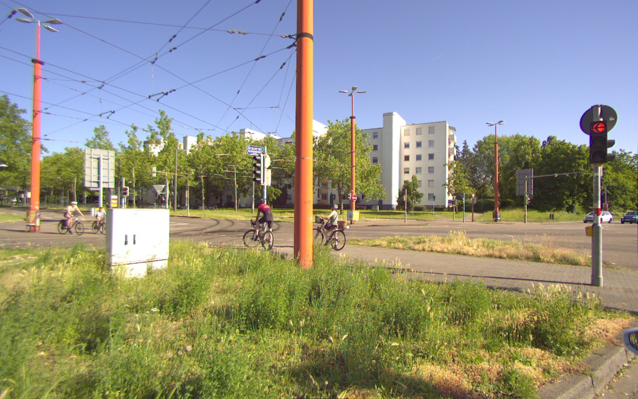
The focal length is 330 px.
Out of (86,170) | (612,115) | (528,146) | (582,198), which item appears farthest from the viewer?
(528,146)

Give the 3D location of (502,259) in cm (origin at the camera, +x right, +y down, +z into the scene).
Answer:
(525, 159, 948)

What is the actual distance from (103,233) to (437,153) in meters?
70.6

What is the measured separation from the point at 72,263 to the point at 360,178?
2081 inches

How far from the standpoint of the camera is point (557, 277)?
7.11 metres

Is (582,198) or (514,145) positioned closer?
(582,198)

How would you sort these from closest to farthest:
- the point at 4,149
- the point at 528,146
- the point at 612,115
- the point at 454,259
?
the point at 612,115
the point at 454,259
the point at 4,149
the point at 528,146

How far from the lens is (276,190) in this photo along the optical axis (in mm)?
75276

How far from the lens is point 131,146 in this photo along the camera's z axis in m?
50.5

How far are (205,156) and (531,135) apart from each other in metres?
72.2

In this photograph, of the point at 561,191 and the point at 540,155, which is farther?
the point at 540,155

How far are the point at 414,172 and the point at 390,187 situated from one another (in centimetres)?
680

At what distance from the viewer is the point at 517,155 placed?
247ft

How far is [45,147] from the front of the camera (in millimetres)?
61941

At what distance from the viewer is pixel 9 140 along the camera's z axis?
54.8m

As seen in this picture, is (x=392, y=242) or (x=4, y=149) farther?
(x=4, y=149)

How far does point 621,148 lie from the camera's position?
228ft

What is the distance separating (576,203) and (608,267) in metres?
66.5

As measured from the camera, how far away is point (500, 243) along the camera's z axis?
10.7 m

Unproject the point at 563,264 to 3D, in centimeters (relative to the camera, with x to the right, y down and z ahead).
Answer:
(642, 159, 867)

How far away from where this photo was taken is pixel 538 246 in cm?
1011

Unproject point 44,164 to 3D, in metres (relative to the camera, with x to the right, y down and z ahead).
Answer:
(-57.22, -7.49, 67.65)

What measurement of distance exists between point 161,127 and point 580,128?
152 ft
